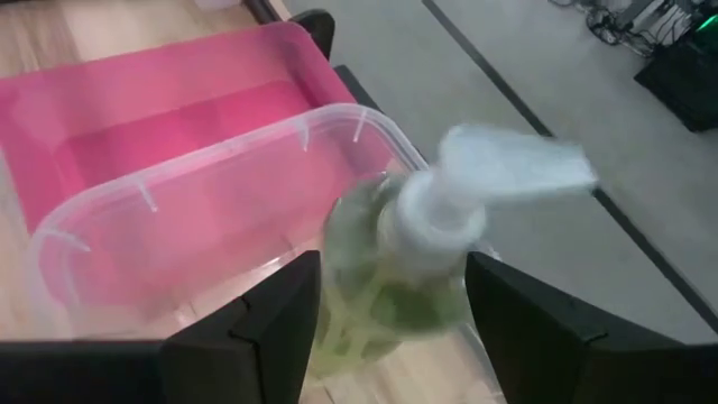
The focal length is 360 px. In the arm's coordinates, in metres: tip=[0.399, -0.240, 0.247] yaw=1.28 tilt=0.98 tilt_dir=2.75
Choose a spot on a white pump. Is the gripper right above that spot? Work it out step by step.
White pump: at (493, 168)
Spot straight below the gripper: (392, 267)
Error right in the image ≈ 0.016 m
Error up in the image ≈ 0.008 m
Image right, in the arm's axes = (cos(yaw), sin(yaw)) = (cos(1.28), sin(1.28)) = (0.287, 0.958)
Image up, in the arm's axes = (-sin(yaw), cos(yaw)) = (-0.958, 0.287)
Move = error right × image right + error up × image up = 0.016 × (0.287, 0.958) + 0.008 × (-0.958, 0.287) = (-0.003, 0.018) m
Goal = tip + move = (0.399, -0.240) + (-0.003, 0.018) = (0.396, -0.222) m
Length of the move = √((-0.003)² + 0.018²) = 0.018 m
Lined up (within 0.02 m)? 0.018 < 0.02, so yes
